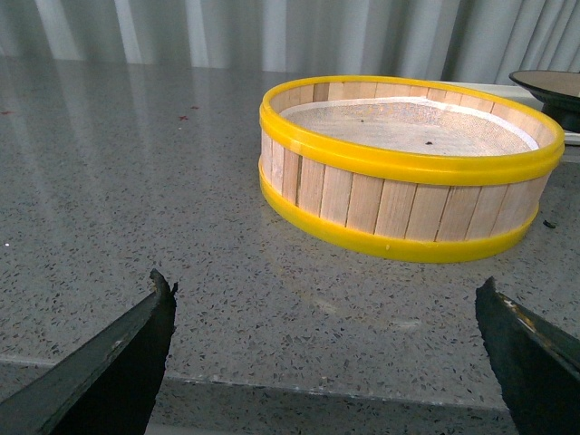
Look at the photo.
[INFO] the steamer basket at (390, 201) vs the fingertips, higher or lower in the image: higher
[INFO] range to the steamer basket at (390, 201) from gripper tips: 11.6 cm
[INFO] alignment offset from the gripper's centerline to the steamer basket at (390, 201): 4.8 cm right, 2.2 cm down
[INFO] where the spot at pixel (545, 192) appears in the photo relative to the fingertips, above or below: above
